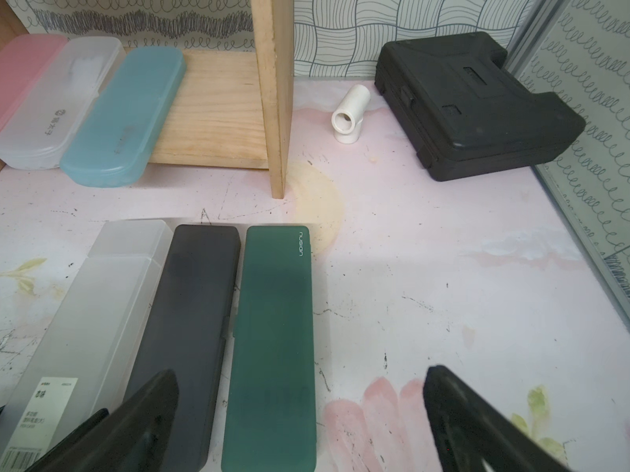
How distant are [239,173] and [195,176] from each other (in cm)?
5.9

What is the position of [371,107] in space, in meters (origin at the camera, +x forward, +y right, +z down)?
(0.442, 0.092, -0.198)

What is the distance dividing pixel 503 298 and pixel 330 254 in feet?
0.608

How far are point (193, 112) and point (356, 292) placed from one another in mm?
275

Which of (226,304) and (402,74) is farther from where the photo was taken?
(402,74)

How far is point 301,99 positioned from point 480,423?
1.500ft

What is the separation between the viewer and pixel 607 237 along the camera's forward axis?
37.7 centimetres

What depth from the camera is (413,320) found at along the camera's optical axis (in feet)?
0.901

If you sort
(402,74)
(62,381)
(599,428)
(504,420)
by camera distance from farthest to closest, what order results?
(402,74), (599,428), (62,381), (504,420)

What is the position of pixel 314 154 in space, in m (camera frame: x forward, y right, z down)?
(0.381, -0.002, -0.110)

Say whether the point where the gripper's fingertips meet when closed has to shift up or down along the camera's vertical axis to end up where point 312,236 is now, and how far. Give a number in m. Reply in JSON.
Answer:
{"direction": "up", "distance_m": 0.049}

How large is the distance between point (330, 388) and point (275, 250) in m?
0.129

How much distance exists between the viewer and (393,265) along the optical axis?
30.3cm

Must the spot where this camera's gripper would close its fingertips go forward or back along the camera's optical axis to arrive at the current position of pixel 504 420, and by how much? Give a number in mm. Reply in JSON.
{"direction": "back", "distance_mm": 24}

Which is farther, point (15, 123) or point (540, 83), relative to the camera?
point (540, 83)

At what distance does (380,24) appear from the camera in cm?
44.6

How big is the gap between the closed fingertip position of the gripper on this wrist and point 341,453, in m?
0.168

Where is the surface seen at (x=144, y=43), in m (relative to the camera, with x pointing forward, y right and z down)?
(0.434, -0.296, -0.312)

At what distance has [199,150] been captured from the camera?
0.281 metres

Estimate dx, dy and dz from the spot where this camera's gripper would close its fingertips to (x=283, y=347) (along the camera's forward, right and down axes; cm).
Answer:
(13.1, -2.2, 4.0)

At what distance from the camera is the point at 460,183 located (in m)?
0.371

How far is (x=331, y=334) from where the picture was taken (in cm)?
26.2

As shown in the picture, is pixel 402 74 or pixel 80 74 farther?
pixel 402 74

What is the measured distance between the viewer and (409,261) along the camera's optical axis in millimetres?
307

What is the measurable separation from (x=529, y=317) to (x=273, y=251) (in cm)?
26.8

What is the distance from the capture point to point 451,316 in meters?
0.280

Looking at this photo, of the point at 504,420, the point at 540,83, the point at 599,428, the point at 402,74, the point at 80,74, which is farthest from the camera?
the point at 540,83
